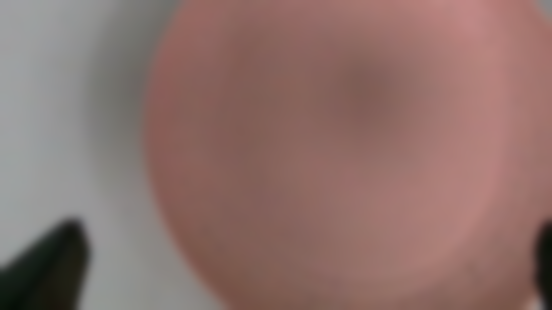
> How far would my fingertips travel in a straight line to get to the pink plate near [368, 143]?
roughly 8 inches
